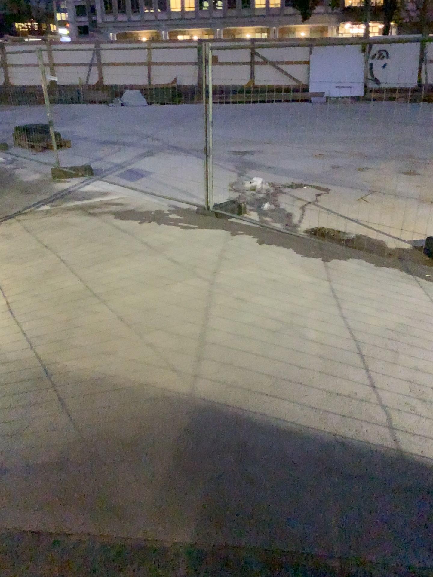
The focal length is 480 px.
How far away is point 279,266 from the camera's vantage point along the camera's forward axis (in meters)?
4.14

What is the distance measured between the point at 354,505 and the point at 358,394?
0.71 meters

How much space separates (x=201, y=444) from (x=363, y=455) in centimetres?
67

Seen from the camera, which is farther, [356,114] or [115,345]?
[356,114]

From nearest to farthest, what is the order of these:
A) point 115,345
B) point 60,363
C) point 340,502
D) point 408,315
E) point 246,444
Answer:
point 340,502 < point 246,444 < point 60,363 < point 115,345 < point 408,315

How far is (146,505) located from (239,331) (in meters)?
1.44

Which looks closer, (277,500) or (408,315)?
(277,500)

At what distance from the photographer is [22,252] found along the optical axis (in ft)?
15.4

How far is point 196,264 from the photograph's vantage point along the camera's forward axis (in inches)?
167

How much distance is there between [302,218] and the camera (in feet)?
15.9

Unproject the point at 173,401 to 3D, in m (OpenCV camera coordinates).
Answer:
(-0.21, 0.59, 2.36)

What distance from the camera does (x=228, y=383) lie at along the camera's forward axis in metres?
2.49

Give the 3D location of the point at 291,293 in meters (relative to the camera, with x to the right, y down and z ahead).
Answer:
(0.56, 0.08, 3.58)

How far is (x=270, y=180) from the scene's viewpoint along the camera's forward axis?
196 inches

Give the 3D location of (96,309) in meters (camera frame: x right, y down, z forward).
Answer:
(-0.85, 0.19, 3.41)

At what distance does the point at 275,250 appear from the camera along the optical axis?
14.9 ft

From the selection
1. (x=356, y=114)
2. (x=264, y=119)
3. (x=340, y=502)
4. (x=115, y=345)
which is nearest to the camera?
(x=340, y=502)

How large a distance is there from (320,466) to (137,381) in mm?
1063

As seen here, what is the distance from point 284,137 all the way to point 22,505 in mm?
3958

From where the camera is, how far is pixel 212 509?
1.72m

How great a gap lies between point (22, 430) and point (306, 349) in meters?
1.57

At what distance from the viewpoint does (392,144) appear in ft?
12.9

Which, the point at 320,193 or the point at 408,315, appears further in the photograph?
the point at 320,193
